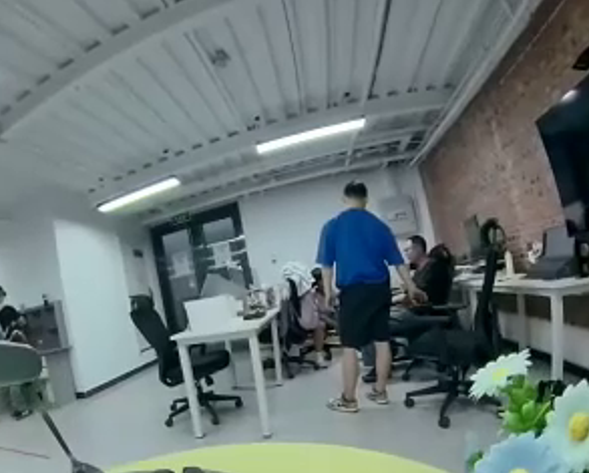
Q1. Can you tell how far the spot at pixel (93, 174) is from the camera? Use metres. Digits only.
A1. 3.78

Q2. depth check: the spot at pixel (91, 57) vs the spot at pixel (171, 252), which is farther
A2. spot at pixel (171, 252)

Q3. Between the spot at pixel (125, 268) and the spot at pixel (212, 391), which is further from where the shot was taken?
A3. spot at pixel (125, 268)

